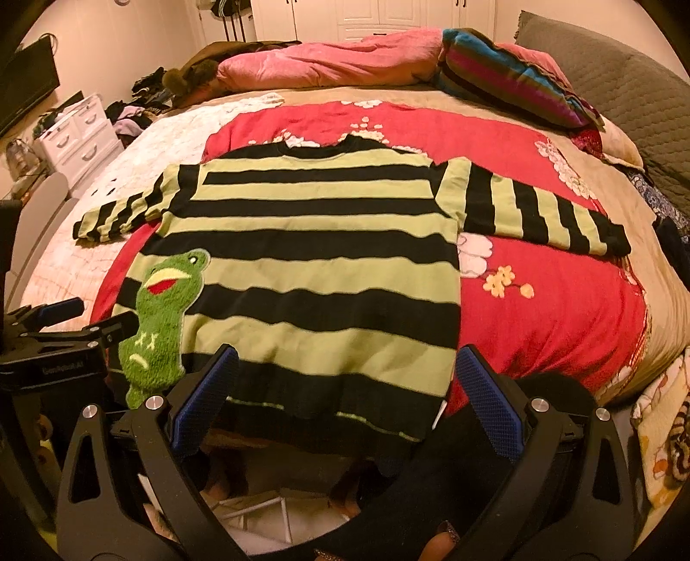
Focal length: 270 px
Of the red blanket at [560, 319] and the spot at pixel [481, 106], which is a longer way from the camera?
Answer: The farther one is the spot at pixel [481, 106].
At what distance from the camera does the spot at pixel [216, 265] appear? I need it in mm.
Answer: About 296 mm from the camera.
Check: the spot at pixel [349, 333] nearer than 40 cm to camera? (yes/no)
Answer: Yes
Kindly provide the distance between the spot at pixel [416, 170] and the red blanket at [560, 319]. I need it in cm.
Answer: Estimated: 29.6 cm.
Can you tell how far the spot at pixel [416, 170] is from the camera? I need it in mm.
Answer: Its depth is about 382 mm.
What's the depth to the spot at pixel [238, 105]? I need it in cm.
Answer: The spot at pixel [238, 105] sits about 72.7 cm away.
